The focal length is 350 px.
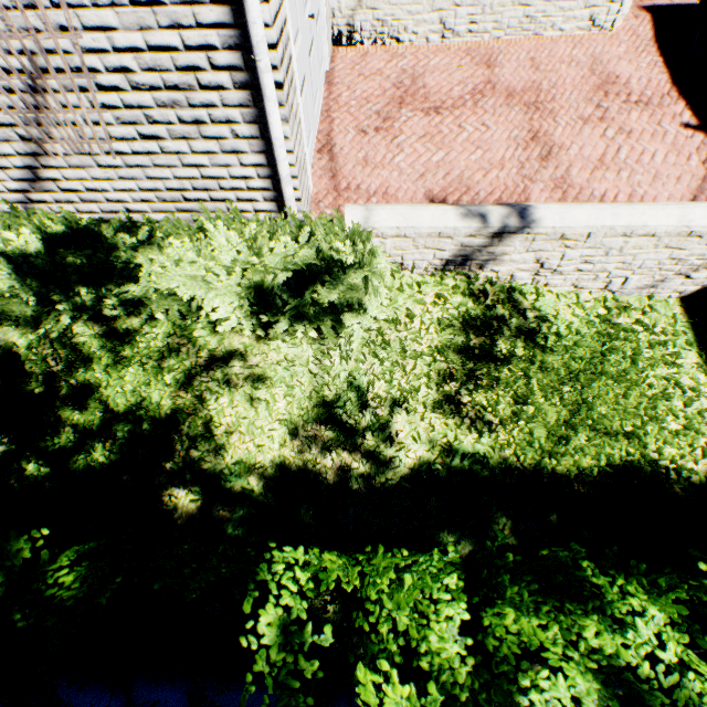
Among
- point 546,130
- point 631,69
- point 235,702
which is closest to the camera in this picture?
point 235,702

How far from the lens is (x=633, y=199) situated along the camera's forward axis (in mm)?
4742

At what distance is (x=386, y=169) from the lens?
4.93 metres

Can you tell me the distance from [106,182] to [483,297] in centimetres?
396

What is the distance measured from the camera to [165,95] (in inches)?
105

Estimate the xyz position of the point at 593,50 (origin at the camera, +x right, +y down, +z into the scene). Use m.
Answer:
(4.05, -5.12, 5.96)

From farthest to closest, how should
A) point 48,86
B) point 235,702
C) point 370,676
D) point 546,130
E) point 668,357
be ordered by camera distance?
point 546,130 → point 668,357 → point 235,702 → point 48,86 → point 370,676

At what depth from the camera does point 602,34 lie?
20.1ft

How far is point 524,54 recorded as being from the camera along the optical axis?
6.07 metres

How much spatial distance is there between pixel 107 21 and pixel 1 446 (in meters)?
3.72

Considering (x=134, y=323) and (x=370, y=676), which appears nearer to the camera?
(x=370, y=676)

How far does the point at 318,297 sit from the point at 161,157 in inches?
71.0

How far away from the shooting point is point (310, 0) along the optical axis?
4.25 meters

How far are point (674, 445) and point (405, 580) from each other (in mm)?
3407

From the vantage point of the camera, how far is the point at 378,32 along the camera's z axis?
6.16 m

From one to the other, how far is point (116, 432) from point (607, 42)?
9365mm

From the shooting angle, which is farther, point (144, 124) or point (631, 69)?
point (631, 69)

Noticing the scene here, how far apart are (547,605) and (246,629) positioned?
260cm

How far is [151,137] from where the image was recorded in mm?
2934

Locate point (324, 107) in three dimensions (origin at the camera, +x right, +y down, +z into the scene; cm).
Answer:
(-47, -394, 566)

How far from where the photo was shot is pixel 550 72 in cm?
579

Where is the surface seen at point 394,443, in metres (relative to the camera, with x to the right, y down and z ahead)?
(0.41, 0.90, 3.53)

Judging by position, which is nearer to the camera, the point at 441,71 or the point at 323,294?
the point at 323,294
